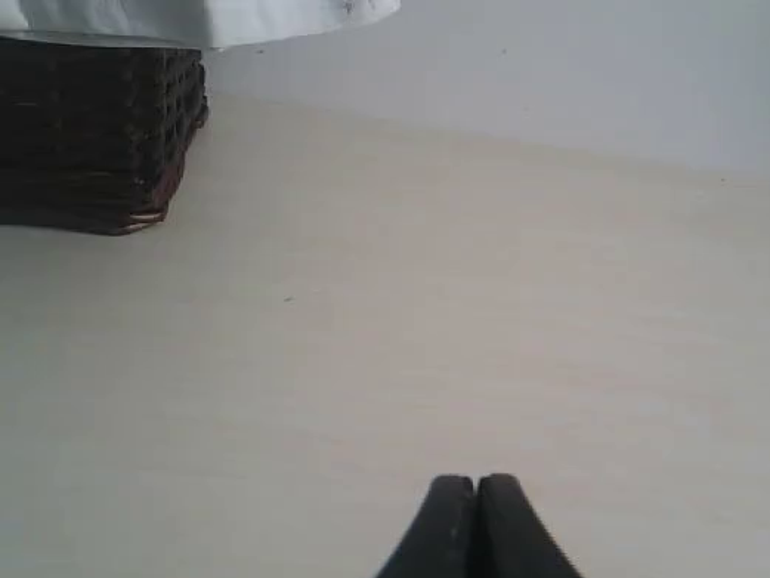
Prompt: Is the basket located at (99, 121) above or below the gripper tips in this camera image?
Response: Above

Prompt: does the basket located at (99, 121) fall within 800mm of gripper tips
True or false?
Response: True

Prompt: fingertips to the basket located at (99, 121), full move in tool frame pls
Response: 215mm left / 32mm up / 351mm forward

